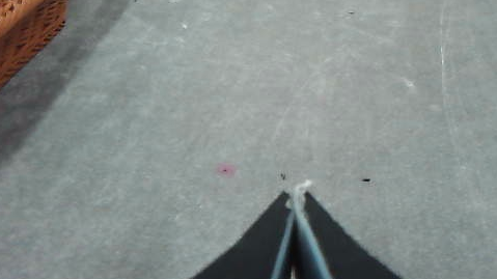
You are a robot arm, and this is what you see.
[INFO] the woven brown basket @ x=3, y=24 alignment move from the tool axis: 196 mm to the left, then 13 mm up.
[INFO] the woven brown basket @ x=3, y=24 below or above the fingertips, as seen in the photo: Above.
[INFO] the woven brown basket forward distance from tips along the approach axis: 195 mm.
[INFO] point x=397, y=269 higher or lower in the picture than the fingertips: Lower.
